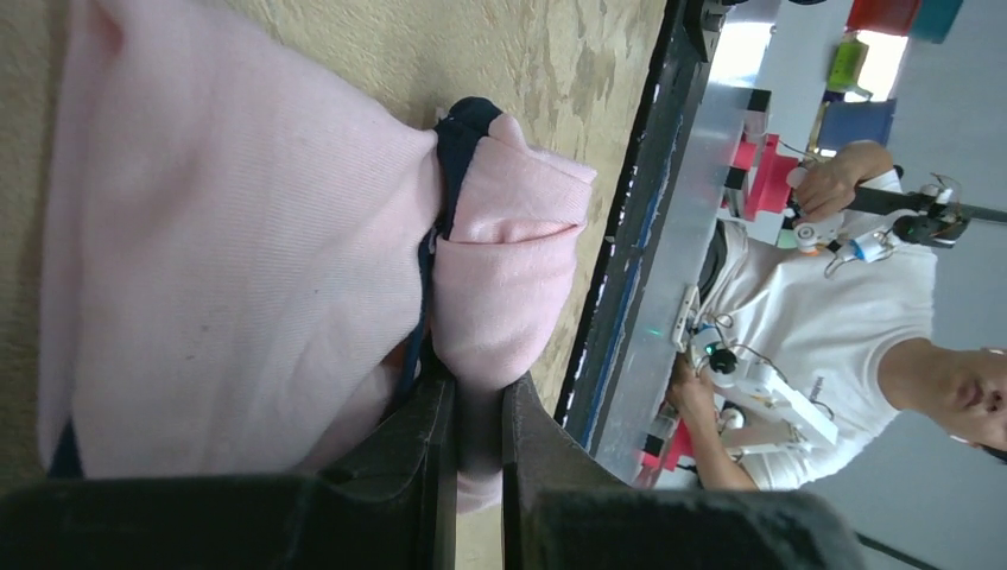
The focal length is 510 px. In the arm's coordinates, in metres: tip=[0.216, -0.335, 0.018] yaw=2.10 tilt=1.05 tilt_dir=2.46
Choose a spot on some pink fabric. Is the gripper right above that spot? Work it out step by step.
Pink fabric: at (246, 189)
Where the gripper would land: (448, 357)
Offset right in the image ≈ -0.060 m
Offset up in the image ≈ 0.073 m
Image right, in the arm's axes = (cos(yaw), sin(yaw)) = (cos(2.10), sin(2.10)) = (-0.505, 0.863)
Image up, in the arm's axes = (-sin(yaw), cos(yaw)) = (-0.863, -0.505)
Move = offset right * image right + offset up * image up = -0.060 * (-0.505, 0.863) + 0.073 * (-0.863, -0.505) = (-0.033, -0.089) m
New position = tip + move = (0.216, -0.335) + (-0.033, -0.089) = (0.183, -0.424) m
Length of the move = sqrt((-0.033)^2 + (-0.089)^2) = 0.095 m
Lined up (within 0.02 m)? 0.095 >= 0.02, so no
